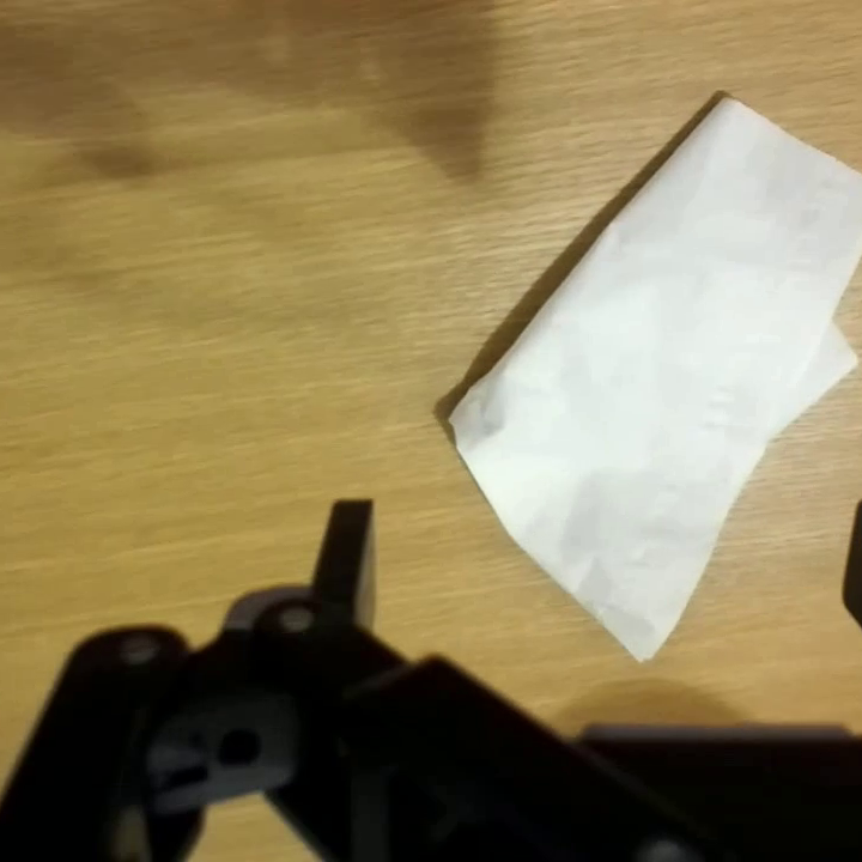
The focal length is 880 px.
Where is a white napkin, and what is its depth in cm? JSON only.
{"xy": [679, 351], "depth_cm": 30.1}
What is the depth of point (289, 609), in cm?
11.6
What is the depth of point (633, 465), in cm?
31.8
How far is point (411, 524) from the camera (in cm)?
32.3
